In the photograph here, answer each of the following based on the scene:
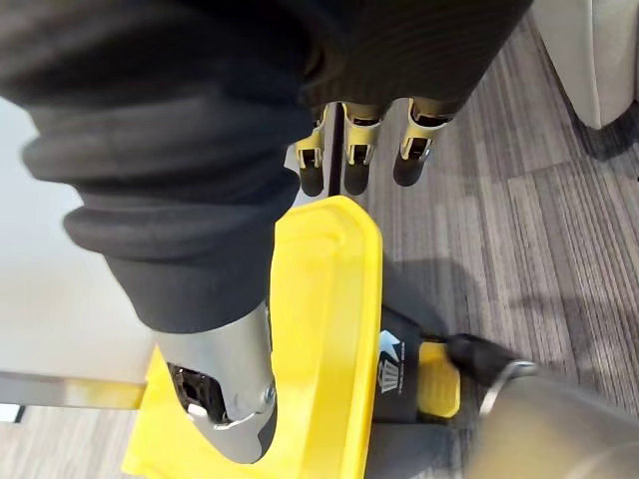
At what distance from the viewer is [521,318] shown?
534 millimetres

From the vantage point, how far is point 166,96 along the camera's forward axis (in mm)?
41

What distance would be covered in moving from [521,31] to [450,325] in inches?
29.95

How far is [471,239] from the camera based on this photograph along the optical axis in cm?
64.0

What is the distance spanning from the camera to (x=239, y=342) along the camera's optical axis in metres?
0.063

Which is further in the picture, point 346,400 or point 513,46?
point 513,46

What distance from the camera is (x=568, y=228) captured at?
0.542m

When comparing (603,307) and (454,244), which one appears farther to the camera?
(454,244)

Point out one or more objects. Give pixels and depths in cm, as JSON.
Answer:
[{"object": "yellow lid", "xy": [319, 328], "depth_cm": 27.7}]

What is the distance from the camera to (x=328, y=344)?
26.6 cm

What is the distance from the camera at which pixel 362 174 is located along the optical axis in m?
0.183

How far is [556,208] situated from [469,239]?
0.513 feet

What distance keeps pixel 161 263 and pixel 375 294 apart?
8.81 inches

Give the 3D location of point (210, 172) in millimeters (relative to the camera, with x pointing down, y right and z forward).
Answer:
(-12, -16, 47)

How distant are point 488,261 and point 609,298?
0.606 ft

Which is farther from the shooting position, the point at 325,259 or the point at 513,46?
the point at 513,46

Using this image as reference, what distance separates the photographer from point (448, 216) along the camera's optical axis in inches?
27.28

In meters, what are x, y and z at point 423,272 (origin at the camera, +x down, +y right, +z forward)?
(0.049, 0.252, 0.678)
